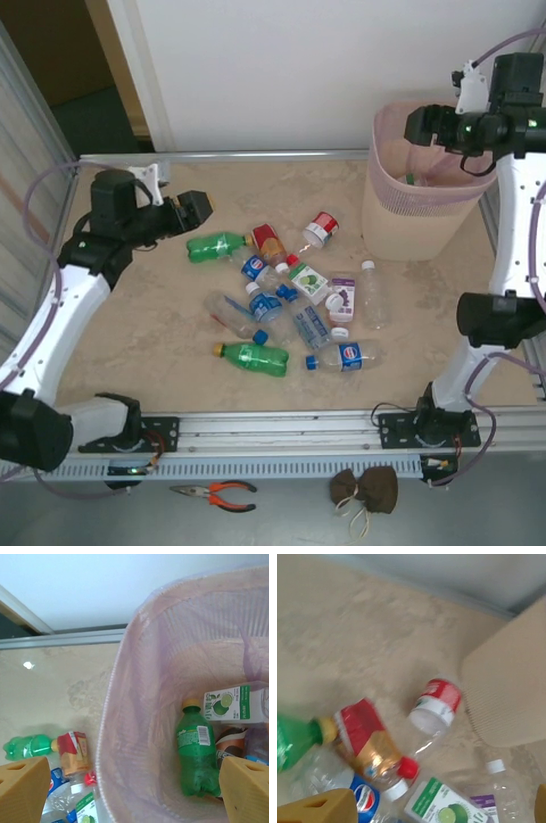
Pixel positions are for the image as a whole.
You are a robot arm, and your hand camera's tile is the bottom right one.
Give the along-axis distance from the fingertip plane to the lime-labelled bottle @ (448, 814).
Options: 0.20m | 0.10m
Answer: 0.20m
What is the up/down distance the TCP must travel in the tool frame to align with the lime-labelled bottle @ (448, 814)?
Options: 0.23m up | 0.23m down
Answer: 0.23m down
